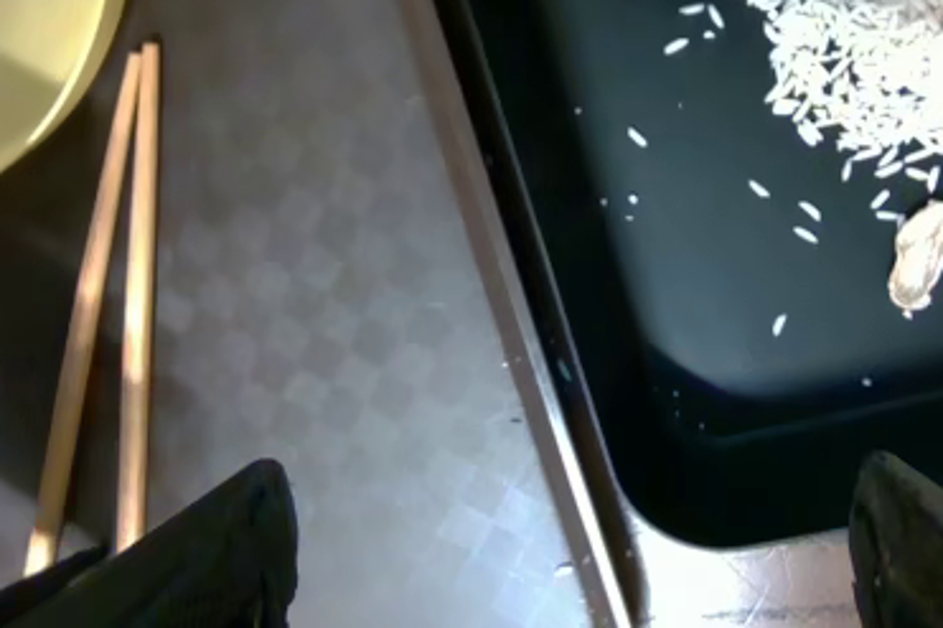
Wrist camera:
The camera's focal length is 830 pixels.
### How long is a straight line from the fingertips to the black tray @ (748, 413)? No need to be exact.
Approximately 0.14 m.

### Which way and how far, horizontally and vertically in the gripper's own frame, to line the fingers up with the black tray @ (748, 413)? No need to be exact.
Right: 0.05 m; down: 0.07 m.

